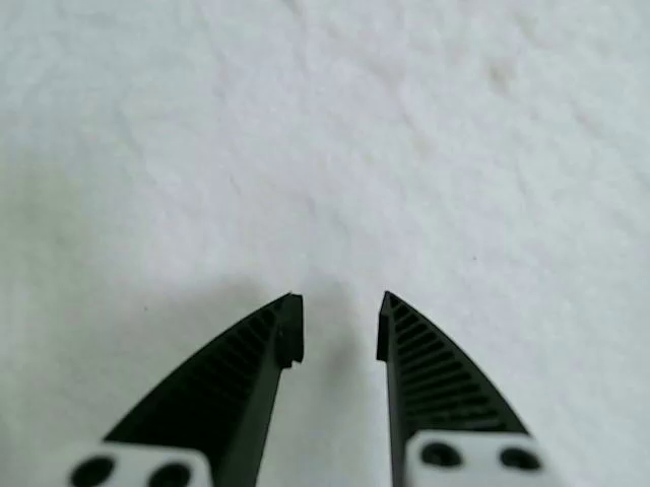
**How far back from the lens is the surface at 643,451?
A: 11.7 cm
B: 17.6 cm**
B

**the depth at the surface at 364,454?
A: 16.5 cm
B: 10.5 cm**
A

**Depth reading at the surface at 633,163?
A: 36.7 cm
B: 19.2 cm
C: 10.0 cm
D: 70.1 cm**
B

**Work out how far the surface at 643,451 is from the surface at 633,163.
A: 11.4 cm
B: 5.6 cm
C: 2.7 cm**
A

